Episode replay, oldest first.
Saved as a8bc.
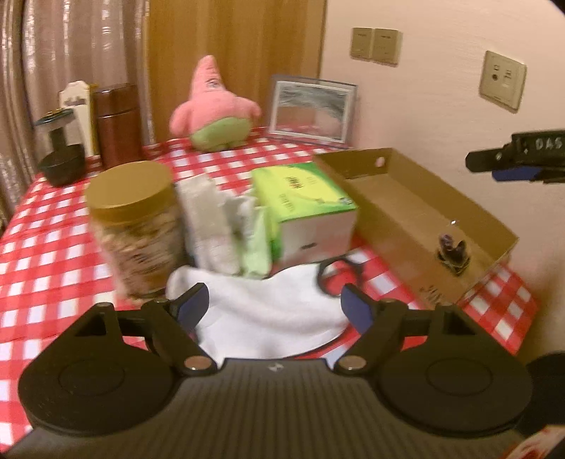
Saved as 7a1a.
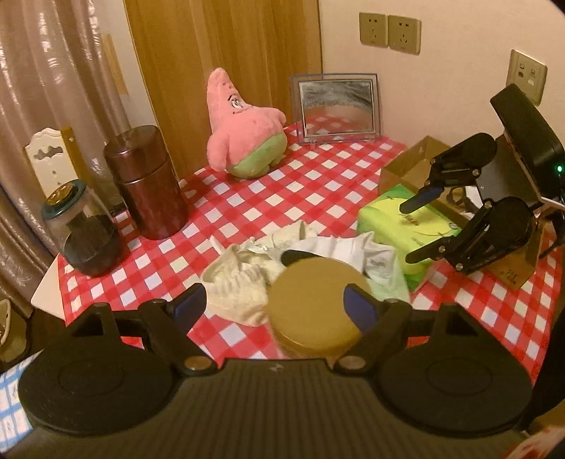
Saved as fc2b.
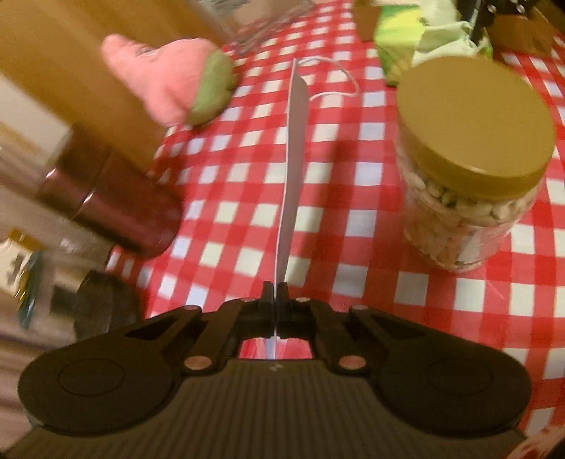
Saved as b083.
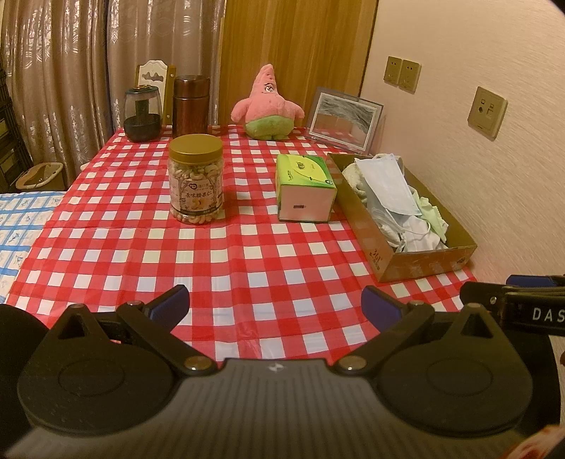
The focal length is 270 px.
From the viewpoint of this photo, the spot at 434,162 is 55.2 centimetres away.
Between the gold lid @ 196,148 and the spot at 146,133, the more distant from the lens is the spot at 146,133.
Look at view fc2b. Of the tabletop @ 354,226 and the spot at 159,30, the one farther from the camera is the spot at 159,30.
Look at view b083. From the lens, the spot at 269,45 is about 72.1 centimetres away.
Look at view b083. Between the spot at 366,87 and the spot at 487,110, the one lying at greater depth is the spot at 366,87.
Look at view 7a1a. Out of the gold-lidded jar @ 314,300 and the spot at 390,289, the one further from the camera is the spot at 390,289.
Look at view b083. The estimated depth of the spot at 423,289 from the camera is 38.6 centimetres.
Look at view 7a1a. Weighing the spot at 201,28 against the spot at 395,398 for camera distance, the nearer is the spot at 395,398.
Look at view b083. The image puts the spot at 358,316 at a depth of 34.2 centimetres.
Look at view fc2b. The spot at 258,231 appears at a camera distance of 28.8 centimetres.
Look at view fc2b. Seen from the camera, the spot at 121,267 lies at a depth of 37.8 centimetres.
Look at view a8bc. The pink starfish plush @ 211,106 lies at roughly 53.7 centimetres from the camera.
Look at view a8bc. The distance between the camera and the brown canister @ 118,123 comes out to 45.6 centimetres.
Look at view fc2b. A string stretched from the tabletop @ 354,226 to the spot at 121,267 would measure 36.1 centimetres.
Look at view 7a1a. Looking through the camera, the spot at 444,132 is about 51.2 centimetres away.
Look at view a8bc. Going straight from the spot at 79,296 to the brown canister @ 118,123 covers 37.1 centimetres.
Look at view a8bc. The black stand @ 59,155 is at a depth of 42.8 centimetres.
